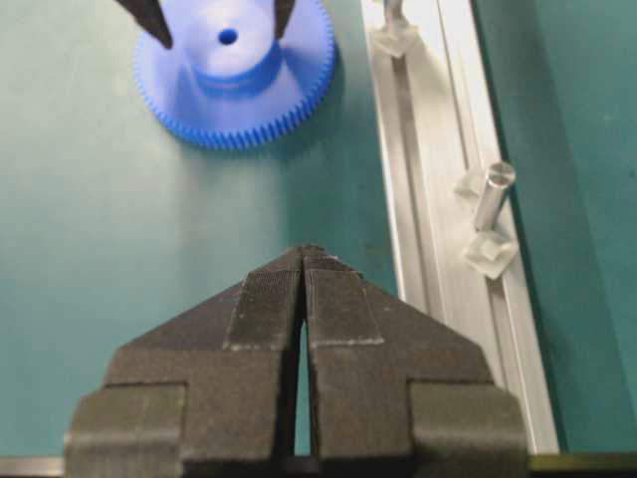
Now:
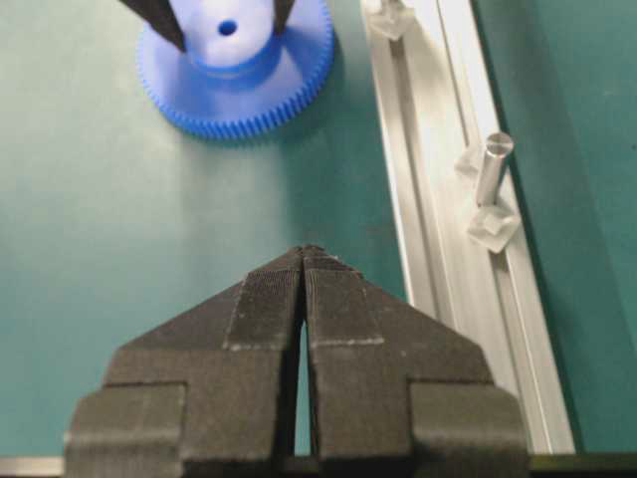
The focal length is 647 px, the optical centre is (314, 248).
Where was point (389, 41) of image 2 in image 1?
[391, 58]
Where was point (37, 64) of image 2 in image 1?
[32, 64]
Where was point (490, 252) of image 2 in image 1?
[486, 278]
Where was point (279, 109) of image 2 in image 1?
[277, 121]
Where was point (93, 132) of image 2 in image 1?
[87, 137]
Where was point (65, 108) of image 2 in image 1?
[59, 110]
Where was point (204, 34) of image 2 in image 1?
[204, 42]
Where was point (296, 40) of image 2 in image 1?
[296, 52]
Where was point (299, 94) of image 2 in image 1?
[298, 107]
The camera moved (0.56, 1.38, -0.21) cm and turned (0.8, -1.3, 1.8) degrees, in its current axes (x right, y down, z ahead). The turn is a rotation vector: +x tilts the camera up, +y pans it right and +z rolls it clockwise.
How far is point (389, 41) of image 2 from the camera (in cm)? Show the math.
Same point in image 1: (391, 58)
Lens distortion: small
Corrected for the turn = (391, 58) rotated by (-0.8, 1.3, -1.8) degrees = (400, 65)
Shift in y = 65 - 41 = 24 px
Pixels from centre = 65 - 248 = -183 px
Depth = (focal length × move down - pixels from centre × move ahead) / shift = (647 × 1.38 - (-183) × (-0.21)) / 24 = (892.86 - 38.43) / 24 = 854.43 / 24 = 35.6 cm
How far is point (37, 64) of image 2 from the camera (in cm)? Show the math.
Same point in image 1: (32, 64)
Lens distortion: small
Corrected for the turn = (32, 64) rotated by (-0.8, 1.3, -1.8) degrees = (45, 84)
Shift in y = 84 - 64 = 20 px
Pixels from centre = 84 - 248 = -164 px
Depth = (focal length × move down - pixels from centre × move ahead) / shift = (647 × 1.38 - (-164) × (-0.21)) / 20 = (892.86 - 34.44) / 20 = 858.42 / 20 = 42.9 cm
